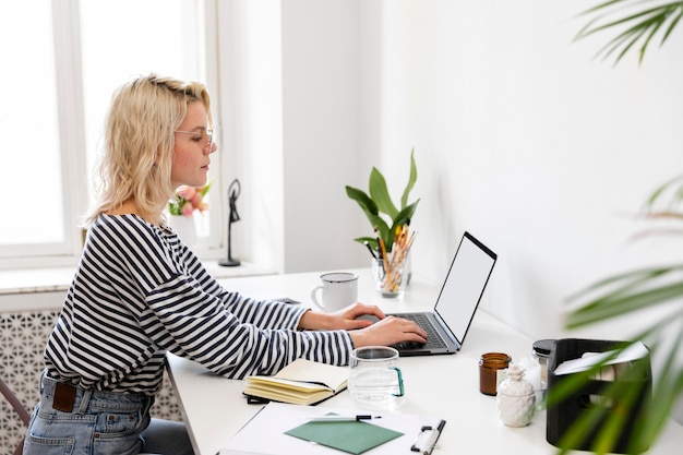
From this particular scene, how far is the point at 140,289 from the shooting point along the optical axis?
4.80ft

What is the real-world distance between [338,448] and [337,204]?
172cm

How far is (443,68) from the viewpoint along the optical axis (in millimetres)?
2121

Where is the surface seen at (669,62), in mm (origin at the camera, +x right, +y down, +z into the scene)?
(508, -255, 1273)

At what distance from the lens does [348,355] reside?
5.02 feet

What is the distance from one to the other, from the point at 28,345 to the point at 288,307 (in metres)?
1.23

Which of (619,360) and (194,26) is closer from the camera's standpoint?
(619,360)

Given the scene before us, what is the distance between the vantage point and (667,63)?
128cm

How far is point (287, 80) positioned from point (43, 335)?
1.14 meters

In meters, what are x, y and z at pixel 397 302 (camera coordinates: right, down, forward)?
(0.14, 0.19, 2.04)

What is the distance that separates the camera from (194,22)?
306 cm

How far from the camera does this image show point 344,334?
156 cm

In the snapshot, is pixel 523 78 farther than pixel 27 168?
No

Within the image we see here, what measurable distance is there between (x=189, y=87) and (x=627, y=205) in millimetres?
875

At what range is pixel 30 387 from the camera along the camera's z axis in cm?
265

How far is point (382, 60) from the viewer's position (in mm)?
2574

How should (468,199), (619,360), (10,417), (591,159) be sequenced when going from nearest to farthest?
(619,360) → (591,159) → (468,199) → (10,417)

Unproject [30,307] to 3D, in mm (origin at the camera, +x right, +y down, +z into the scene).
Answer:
(-1000, 256, 2639)

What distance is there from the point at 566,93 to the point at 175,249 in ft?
2.73

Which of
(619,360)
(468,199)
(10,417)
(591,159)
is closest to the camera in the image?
(619,360)

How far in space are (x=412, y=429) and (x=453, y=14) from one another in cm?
118

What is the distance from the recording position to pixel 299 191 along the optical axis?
278 centimetres
